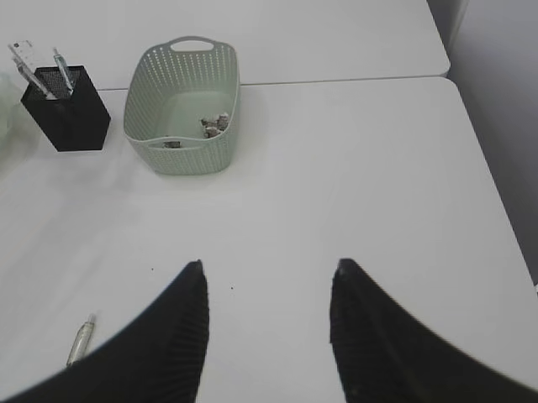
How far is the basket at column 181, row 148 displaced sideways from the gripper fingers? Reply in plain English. The TCP must translate sideways to align with the basket at column 181, row 148, by 106mm to the left.
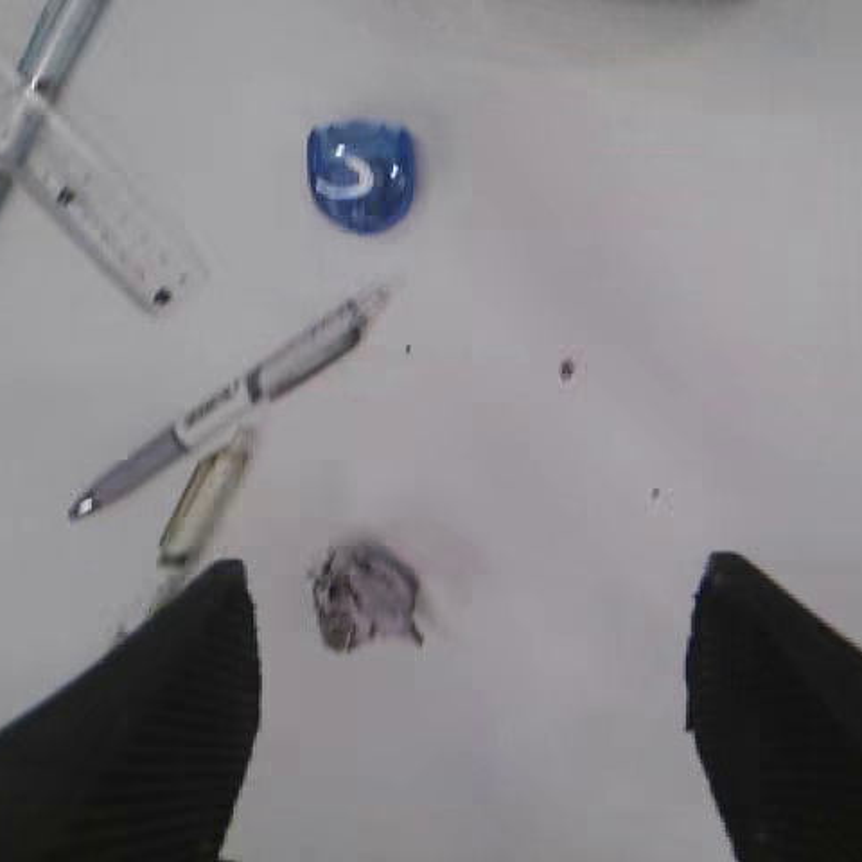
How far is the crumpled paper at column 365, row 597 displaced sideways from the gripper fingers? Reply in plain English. The TCP must translate sideways to align with the crumpled paper at column 365, row 597, by 34mm to the left.
